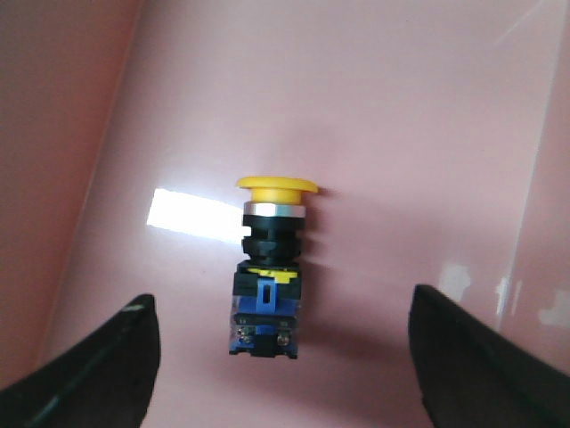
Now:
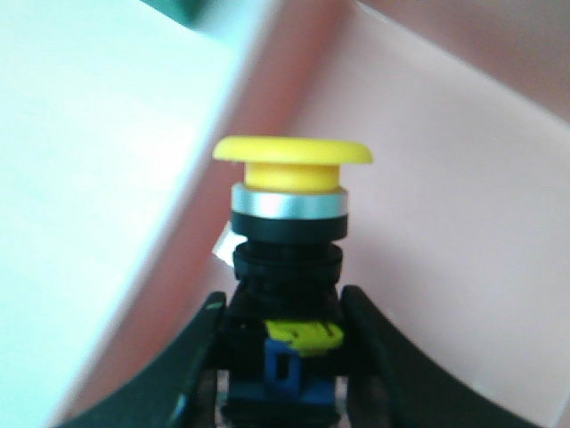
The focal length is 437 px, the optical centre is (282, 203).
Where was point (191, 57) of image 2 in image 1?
out of view
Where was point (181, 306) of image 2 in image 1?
[65, 257]
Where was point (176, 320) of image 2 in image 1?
[69, 275]
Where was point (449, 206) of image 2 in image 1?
[329, 67]
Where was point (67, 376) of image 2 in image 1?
out of view
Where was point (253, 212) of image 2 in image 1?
moved
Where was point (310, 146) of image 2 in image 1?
moved
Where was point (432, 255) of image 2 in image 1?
[325, 125]
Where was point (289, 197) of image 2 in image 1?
moved
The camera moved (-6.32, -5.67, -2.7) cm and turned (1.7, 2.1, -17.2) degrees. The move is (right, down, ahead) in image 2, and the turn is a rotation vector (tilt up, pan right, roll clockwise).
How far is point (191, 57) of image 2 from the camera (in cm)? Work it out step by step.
In image 1: out of view, so can't triangulate
Depth ~ 27.0 cm
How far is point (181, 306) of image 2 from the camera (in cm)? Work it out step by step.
In image 1: (65, 257)
Lens distortion: small
With the camera's turn undone = (65, 257) rotated by (-1.7, -2.1, 17.2) degrees = (36, 201)
Disparity in x = 36 - 181 = -145 px
Pixels from centre = 36 - 282 = -246 px
Depth = (focal length * move right - pixels from centre * move ahead) / disparity = (437 * (-6.32) - (-246) * (-2.7)) / (-145) = (-2761.84 - 664.2) / (-145) = -3426.04 / (-145) = 23.6 cm
